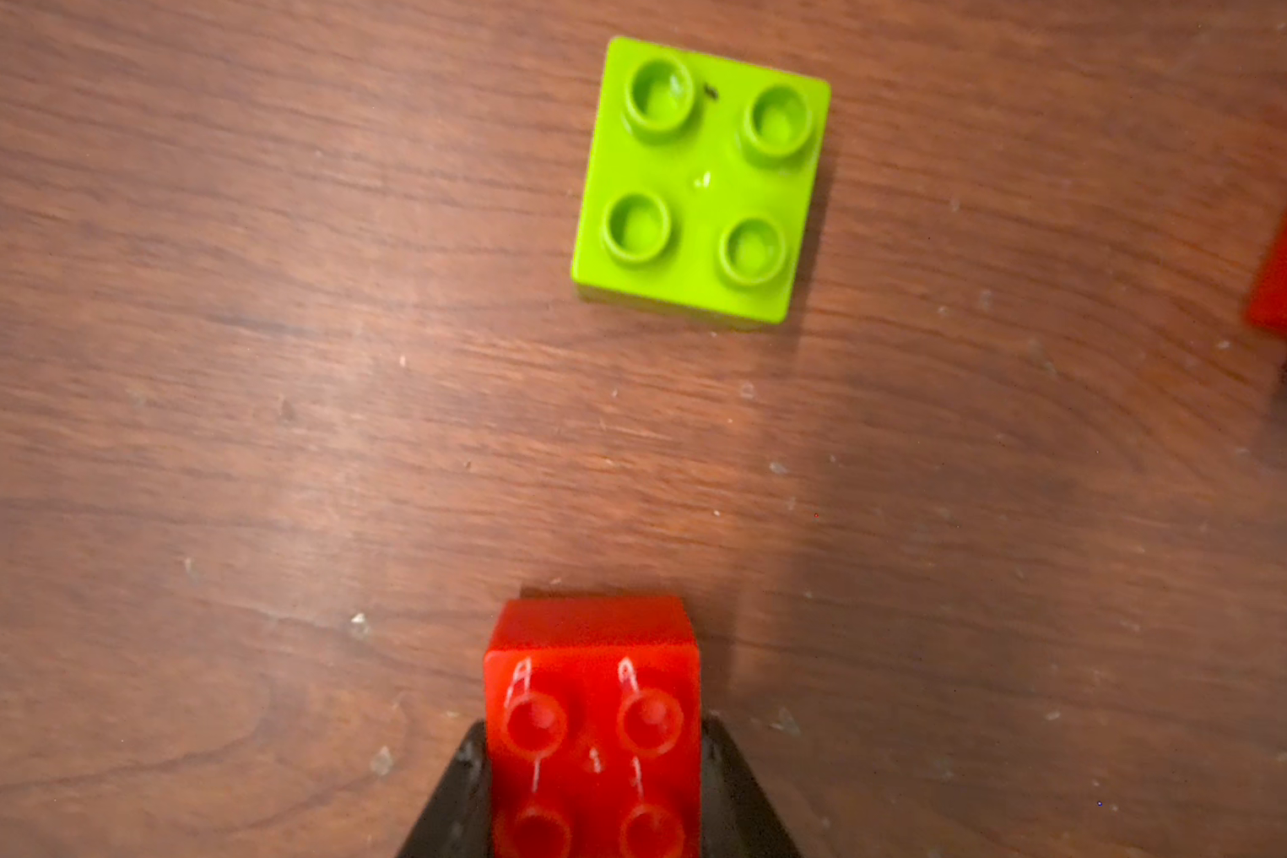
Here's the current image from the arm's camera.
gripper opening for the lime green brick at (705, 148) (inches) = 1.2
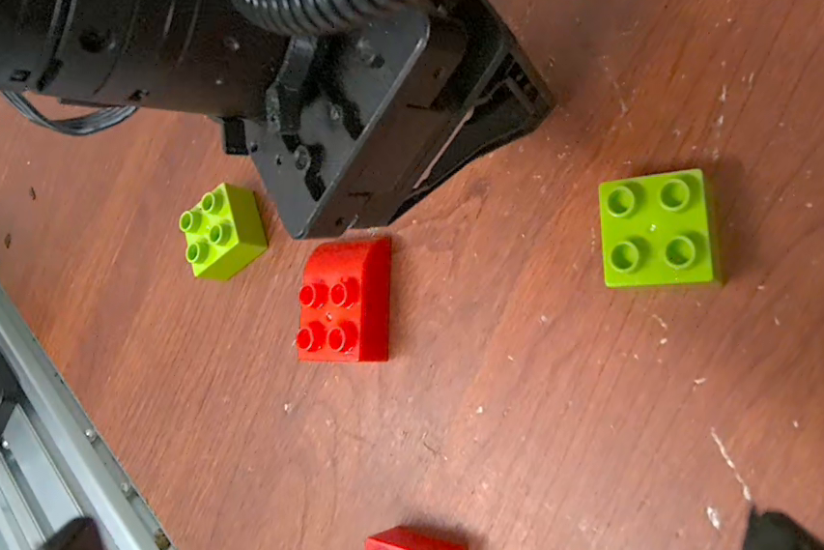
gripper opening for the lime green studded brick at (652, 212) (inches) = 1.2
